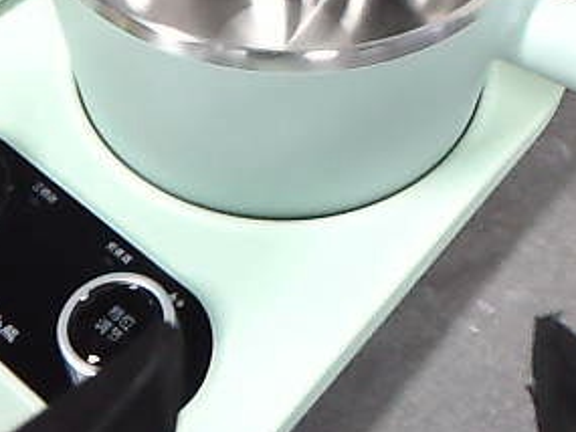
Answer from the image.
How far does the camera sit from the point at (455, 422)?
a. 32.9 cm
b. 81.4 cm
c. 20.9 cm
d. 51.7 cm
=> a.
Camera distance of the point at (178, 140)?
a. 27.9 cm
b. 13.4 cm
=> a.
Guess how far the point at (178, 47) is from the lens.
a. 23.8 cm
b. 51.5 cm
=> a.
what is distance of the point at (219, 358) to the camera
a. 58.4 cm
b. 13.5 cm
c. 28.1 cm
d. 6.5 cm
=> c.
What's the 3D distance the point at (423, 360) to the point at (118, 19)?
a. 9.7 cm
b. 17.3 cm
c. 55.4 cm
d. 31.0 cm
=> b.
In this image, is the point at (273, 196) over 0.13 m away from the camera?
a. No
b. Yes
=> b.
